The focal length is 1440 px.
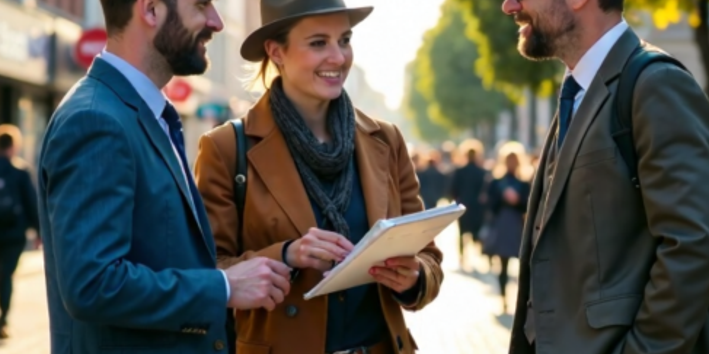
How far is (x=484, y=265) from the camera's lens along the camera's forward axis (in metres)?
26.6

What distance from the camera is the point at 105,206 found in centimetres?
330

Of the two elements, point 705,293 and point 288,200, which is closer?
point 705,293

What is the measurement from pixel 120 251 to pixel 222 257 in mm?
994

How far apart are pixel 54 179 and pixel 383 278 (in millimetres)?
1134

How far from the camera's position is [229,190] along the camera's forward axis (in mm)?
4369

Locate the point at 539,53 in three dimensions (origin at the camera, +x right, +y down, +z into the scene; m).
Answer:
(0.53, -0.35, 4.11)

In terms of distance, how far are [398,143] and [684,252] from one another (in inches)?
51.3

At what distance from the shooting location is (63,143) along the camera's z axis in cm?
334

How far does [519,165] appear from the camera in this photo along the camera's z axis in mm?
17458

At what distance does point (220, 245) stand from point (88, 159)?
1.05m

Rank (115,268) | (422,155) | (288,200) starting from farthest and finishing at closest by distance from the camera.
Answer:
(422,155), (288,200), (115,268)

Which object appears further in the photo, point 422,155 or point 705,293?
point 422,155

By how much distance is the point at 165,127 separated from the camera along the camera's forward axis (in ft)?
12.1

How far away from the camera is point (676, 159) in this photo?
360cm

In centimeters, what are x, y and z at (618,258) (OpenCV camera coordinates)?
(68, 21, 372)

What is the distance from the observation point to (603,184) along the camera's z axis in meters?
3.73

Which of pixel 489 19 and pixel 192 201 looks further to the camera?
pixel 489 19

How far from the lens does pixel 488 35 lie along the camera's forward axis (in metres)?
36.1

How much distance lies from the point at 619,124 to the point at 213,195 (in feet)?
4.16

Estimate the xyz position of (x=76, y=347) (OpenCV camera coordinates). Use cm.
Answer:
(-66, 40, 345)

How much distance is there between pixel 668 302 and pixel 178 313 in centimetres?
120

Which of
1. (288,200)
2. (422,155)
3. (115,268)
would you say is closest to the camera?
(115,268)
